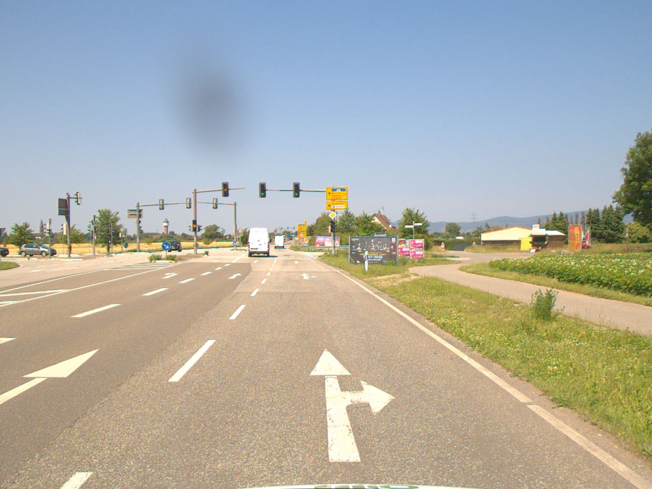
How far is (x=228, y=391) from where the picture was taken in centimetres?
676

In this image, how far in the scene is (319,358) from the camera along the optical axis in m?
8.67

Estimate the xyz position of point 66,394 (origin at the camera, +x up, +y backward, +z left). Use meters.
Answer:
(-1.44, -6.67, 2.62)

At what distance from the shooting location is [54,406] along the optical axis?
20.1ft

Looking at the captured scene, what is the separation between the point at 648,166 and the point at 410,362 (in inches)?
2206

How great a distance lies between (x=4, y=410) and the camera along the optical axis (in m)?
5.94

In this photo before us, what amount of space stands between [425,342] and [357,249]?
33.6 m

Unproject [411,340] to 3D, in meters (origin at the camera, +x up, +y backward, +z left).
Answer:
(-1.42, -10.24, -1.33)

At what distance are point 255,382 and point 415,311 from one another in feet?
26.6

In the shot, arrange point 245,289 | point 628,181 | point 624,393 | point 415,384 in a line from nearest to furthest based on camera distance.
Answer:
point 624,393 < point 415,384 < point 245,289 < point 628,181

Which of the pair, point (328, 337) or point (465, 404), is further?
point (328, 337)

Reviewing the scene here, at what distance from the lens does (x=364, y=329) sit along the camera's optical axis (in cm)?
1171

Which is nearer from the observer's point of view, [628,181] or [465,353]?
[465,353]

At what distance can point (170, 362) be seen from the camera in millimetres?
8475

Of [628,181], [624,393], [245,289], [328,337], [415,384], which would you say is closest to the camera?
[624,393]

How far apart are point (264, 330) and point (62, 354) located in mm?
3565

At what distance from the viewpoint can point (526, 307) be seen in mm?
15203

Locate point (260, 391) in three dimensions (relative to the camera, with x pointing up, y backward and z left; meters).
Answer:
(-1.46, -6.85, 0.68)

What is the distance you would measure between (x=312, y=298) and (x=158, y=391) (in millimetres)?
11663

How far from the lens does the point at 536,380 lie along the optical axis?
7.15 metres

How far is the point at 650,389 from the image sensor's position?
602cm

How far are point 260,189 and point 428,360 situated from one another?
184 feet

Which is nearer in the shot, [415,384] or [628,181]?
[415,384]
